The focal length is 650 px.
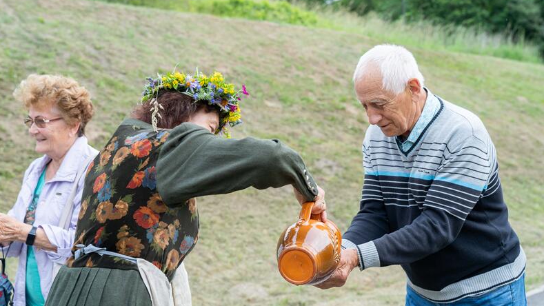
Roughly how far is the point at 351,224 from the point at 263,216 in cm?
519

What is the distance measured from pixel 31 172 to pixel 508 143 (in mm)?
11115

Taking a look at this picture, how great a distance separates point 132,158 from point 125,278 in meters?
0.48

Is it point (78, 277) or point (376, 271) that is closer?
point (78, 277)

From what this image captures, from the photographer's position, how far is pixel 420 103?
3.01 meters

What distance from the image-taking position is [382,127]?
302 cm

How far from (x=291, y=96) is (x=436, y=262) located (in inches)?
364

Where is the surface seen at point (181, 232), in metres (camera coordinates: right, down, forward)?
(-0.37, 0.33, 2.67)

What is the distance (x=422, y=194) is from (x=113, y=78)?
8082 millimetres

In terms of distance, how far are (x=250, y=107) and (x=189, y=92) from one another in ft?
27.3

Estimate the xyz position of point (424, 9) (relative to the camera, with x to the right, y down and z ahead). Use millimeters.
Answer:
(8241, -7739, 35109)

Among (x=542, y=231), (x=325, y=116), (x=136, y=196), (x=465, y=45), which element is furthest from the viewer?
(x=465, y=45)

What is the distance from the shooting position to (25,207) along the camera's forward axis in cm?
378

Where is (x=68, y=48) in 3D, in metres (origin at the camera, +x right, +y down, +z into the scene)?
(-3.31, -1.70, 10.55)

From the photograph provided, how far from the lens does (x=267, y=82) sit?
1232 centimetres

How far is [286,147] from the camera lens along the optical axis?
237cm

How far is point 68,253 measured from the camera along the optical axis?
11.5 feet

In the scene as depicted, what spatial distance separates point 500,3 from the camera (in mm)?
33689

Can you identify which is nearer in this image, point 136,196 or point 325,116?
point 136,196

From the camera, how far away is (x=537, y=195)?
36.1 ft

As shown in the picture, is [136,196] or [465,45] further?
[465,45]

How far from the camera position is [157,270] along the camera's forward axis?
262 centimetres

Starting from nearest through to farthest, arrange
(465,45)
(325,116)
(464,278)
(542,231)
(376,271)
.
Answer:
(464,278)
(376,271)
(542,231)
(325,116)
(465,45)
